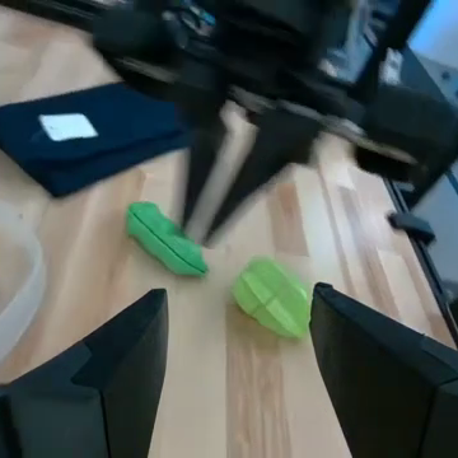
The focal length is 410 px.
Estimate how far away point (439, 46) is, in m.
3.960
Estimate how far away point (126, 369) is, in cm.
6.9
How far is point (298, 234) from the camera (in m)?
0.436
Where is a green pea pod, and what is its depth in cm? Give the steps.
Location: (157, 233)
Endpoints: (128, 207), (202, 275)
Apparent span = √((202 - 128)² + (275 - 207)²) = 100 px
True span ≈ 8.7 cm
Distance = focal length × true span / apparent span = 410 × 8.7 / 100 = 35.7 cm
